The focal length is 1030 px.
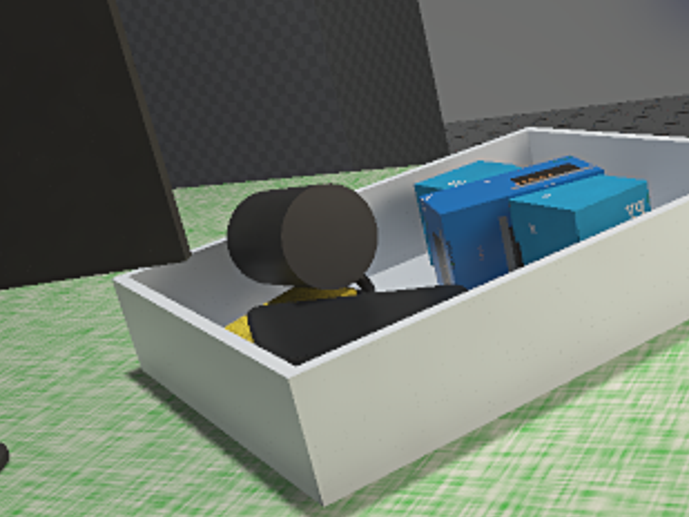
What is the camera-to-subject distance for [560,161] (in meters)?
0.783

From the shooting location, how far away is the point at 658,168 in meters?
0.796

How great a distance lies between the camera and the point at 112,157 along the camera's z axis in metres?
0.511

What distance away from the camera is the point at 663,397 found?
55.7 centimetres

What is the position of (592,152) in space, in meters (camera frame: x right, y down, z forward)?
(0.207, -0.088, 0.858)

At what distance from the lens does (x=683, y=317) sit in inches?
25.29

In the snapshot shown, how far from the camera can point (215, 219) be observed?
3.975ft

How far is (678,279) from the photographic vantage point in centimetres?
63.5

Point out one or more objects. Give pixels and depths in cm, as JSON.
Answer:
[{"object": "mug", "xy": [304, 237], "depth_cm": 69.0}]

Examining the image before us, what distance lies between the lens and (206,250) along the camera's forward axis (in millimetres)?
795
